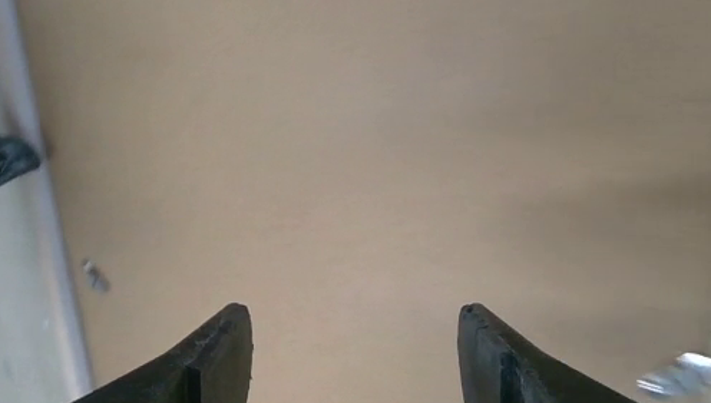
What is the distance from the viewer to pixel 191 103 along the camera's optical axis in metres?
0.269

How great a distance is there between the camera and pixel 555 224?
0.191 metres

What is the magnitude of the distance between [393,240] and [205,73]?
0.106 metres

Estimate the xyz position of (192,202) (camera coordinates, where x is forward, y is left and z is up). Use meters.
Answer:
(0.282, 0.073, -0.001)

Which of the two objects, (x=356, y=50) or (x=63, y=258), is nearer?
(x=356, y=50)

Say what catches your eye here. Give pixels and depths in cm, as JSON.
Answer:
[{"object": "brown backing board", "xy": [387, 112], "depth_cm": 21.6}]

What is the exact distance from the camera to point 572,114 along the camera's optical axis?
7.18 inches

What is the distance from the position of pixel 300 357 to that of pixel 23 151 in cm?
16.8

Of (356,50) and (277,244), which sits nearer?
(356,50)

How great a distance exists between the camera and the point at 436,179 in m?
0.211

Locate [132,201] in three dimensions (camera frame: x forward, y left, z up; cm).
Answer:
(30.7, 10.9, 0.0)

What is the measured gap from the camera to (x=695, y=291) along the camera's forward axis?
173mm

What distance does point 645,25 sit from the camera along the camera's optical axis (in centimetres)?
16.7

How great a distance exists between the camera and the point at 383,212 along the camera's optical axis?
8.86 inches

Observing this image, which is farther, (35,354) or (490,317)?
(35,354)

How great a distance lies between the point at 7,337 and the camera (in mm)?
425

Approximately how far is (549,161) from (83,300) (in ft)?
0.923

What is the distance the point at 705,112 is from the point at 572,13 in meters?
0.045
